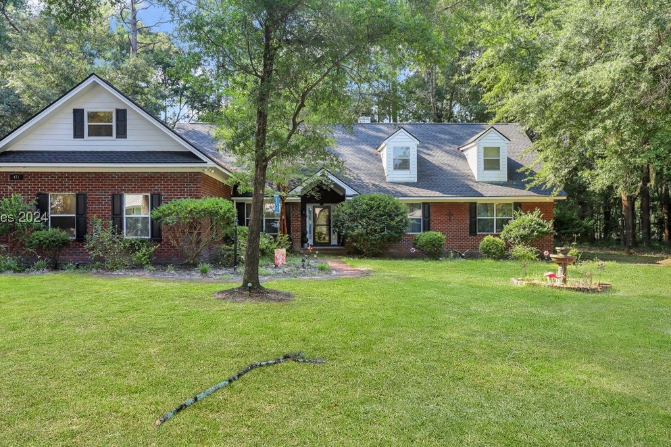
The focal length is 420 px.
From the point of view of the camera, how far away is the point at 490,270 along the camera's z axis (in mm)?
12210

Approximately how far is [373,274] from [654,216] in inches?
957

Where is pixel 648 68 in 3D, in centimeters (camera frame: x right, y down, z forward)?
(838, -415, 1131)

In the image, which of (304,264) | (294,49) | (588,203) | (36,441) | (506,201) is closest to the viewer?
(36,441)

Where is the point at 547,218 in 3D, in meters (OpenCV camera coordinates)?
(8.73, -0.20, 17.32)

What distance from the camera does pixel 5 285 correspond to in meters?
8.28

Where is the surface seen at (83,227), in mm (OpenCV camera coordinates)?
(-7581, 120, 12334)

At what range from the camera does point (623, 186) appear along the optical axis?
1703 cm

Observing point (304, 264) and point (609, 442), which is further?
point (304, 264)

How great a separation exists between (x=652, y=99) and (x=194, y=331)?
1316 cm

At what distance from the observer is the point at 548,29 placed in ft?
52.9

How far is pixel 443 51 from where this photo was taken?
7.29 meters

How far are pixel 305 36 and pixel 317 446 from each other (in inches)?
262

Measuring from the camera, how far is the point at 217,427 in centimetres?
295

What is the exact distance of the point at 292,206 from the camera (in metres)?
17.3

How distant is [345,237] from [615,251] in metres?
14.2

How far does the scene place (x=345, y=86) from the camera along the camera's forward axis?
8008 millimetres

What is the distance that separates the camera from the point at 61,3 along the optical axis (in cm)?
599

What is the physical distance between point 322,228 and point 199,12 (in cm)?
1237

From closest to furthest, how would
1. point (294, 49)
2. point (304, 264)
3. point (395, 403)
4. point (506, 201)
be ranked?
point (395, 403)
point (294, 49)
point (304, 264)
point (506, 201)

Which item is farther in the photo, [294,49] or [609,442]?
[294,49]

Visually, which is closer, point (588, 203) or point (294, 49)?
point (294, 49)

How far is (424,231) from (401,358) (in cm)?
1300
